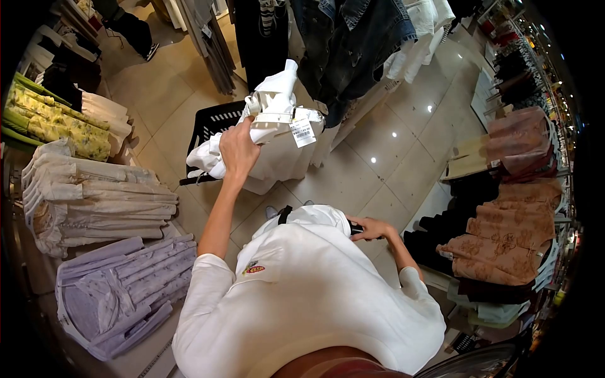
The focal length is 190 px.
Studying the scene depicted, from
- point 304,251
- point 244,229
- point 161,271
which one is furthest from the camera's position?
point 244,229

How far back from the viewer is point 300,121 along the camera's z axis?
1.416 feet

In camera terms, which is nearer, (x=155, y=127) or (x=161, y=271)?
(x=161, y=271)

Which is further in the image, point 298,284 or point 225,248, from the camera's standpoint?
point 225,248

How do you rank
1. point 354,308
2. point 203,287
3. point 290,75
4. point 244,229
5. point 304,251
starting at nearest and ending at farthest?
point 354,308 → point 203,287 → point 304,251 → point 290,75 → point 244,229

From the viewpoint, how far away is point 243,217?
1.362 metres

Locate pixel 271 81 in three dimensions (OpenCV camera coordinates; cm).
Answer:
(-5.2, -23.4, 42.6)

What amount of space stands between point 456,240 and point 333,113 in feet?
3.080

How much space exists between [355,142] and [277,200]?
0.762 metres

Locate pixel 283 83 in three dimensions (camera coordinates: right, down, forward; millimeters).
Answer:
(-22, -222, 417)

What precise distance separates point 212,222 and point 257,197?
1001 mm

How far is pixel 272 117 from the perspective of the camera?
364 mm

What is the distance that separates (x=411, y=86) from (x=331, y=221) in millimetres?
1733

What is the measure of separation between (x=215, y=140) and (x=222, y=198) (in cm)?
12.7

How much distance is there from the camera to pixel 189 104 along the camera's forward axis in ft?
4.849

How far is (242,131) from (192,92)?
155.1 cm

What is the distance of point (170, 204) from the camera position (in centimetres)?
117.3

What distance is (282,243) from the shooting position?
0.394 m

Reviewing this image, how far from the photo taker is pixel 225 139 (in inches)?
15.03

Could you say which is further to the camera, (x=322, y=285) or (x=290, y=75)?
(x=290, y=75)

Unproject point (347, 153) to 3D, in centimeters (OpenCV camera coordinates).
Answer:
(42.9, -19.1, 147.4)

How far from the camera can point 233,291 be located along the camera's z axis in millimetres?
262

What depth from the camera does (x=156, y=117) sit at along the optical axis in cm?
144.0
